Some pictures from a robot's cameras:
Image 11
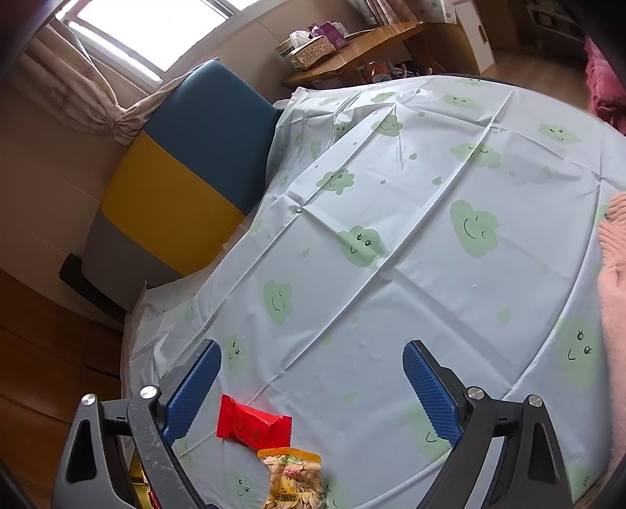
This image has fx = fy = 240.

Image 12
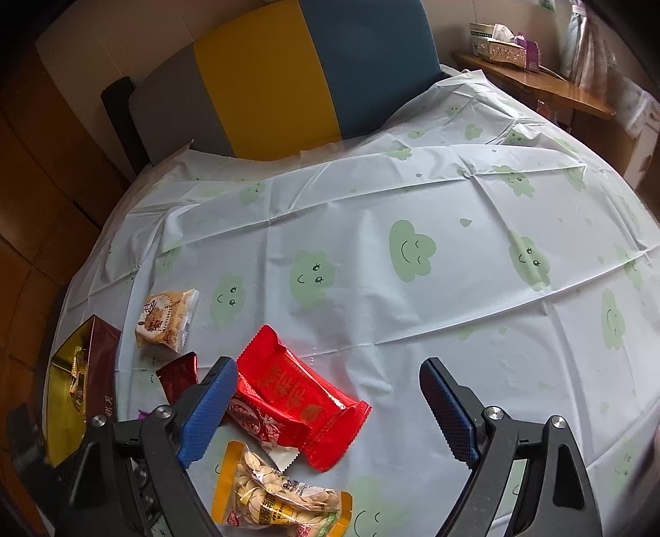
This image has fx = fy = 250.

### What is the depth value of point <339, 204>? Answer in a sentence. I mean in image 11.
Point <339, 204> appears at a camera distance of 30.1 cm.

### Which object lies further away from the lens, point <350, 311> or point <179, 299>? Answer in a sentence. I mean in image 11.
Between point <350, 311> and point <179, 299>, the greater distance from the camera belongs to point <179, 299>.

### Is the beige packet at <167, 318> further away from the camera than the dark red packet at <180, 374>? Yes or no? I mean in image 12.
yes

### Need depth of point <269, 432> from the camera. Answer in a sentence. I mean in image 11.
The camera sees point <269, 432> at a depth of 20.4 cm.

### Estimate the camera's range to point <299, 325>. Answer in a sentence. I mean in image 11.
Point <299, 325> has a depth from the camera of 26.0 cm.

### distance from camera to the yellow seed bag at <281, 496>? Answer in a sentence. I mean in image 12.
The yellow seed bag at <281, 496> appears at a camera distance of 11.9 cm.

